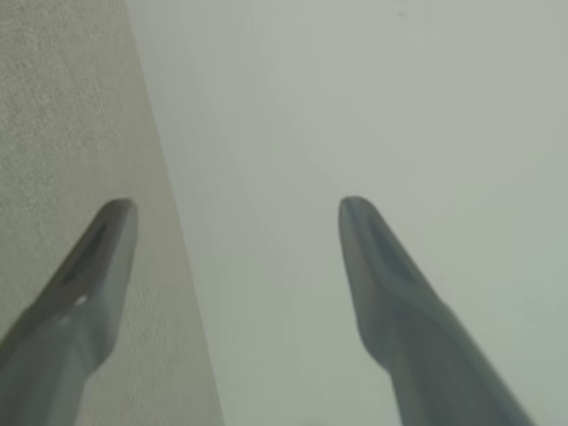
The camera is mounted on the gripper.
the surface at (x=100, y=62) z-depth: 0.301 metres.
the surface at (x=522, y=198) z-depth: 0.684 metres.
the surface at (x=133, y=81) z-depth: 0.351 metres.
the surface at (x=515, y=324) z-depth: 0.785 metres.
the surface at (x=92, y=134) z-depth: 0.282 metres.
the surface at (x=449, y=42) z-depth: 0.588 metres.
